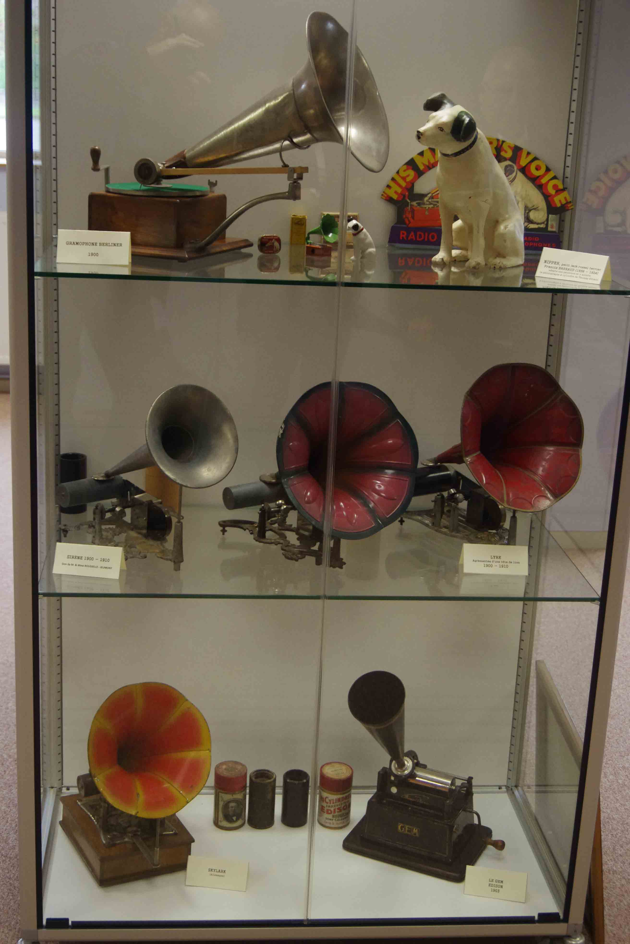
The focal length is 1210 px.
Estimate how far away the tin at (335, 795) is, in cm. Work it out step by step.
Opposite edges: (337, 761), (333, 829)
Actual size: about 13.8 cm
Apparent size = sqrt((337 - 333)^2 + (829 - 761)^2) = 68 px
Distance = focal length * actual size / apparent size = 1210 * 13.8 / 68 = 245.6 cm
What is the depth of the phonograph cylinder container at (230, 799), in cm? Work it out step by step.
Opposite edges: (231, 760), (229, 830)
Actual size: about 14.0 cm
Apparent size = sqrt((231 - 229)^2 + (830 - 760)^2) = 70 px
Distance = focal length * actual size / apparent size = 1210 * 14.0 / 70 = 242.0 cm
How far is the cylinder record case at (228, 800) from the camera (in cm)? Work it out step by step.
Opposite edges: (231, 760), (229, 830)
Actual size: about 14.1 cm
Apparent size = sqrt((231 - 229)^2 + (830 - 760)^2) = 70 px
Distance = focal length * actual size / apparent size = 1210 * 14.1 / 70 = 243.7 cm
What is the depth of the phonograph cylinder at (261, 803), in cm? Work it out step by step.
Opposite edges: (263, 768), (260, 829)
Actual size: about 12.3 cm
Apparent size = sqrt((263 - 260)^2 + (829 - 768)^2) = 61 px
Distance = focal length * actual size / apparent size = 1210 * 12.3 / 61 = 244.0 cm
